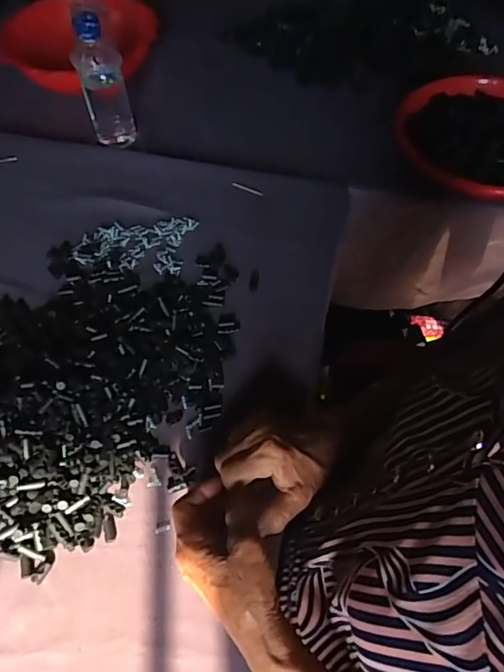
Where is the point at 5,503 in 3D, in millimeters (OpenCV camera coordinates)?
(-221, 150, 435)

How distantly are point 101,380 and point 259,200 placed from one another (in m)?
0.333

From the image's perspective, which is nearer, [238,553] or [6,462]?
[238,553]

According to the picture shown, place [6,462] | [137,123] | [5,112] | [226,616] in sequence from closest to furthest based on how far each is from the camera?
1. [226,616]
2. [6,462]
3. [137,123]
4. [5,112]

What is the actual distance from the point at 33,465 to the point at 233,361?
0.220 meters

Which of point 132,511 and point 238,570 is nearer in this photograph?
point 238,570

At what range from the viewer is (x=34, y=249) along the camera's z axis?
2.020ft

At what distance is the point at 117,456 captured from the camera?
0.461m

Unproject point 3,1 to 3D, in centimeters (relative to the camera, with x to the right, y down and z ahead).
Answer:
(-50.0, -66.9, 99.8)

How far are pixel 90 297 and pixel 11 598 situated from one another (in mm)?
315

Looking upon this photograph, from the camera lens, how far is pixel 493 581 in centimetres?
21.1

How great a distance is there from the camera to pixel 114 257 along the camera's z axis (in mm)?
610

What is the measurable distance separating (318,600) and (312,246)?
1.281 ft

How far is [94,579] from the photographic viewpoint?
417 millimetres

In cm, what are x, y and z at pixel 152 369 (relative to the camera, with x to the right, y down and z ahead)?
(-10.4, 3.5, 51.2)

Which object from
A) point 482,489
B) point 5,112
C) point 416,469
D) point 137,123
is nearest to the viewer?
point 482,489

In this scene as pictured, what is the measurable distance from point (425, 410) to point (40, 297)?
0.456 metres

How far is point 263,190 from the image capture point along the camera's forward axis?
68.1 cm

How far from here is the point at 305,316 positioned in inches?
22.31

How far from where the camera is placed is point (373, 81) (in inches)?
32.67

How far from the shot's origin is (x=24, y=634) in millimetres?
396

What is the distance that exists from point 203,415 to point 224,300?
0.145 m

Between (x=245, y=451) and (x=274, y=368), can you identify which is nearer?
(x=245, y=451)
